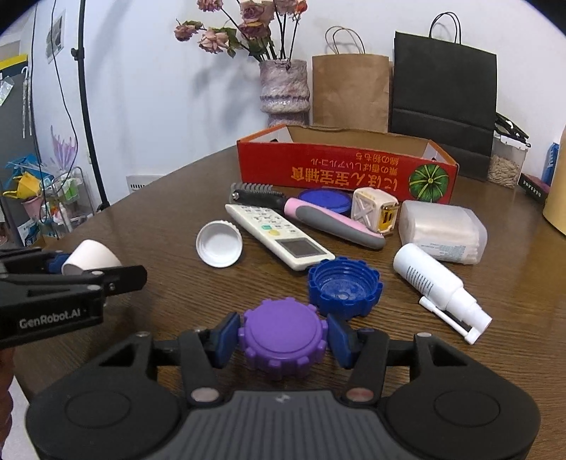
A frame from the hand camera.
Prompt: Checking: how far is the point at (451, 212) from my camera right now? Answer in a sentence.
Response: Along the camera's viewing axis, the point at (451, 212) is 225 millimetres out.

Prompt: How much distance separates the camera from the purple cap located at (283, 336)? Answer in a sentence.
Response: The camera sees the purple cap located at (283, 336) at a depth of 120 millimetres.

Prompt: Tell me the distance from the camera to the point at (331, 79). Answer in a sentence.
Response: The image puts the point at (331, 79) at a depth of 556 millimetres.

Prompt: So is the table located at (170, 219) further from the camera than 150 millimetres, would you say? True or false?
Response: True.

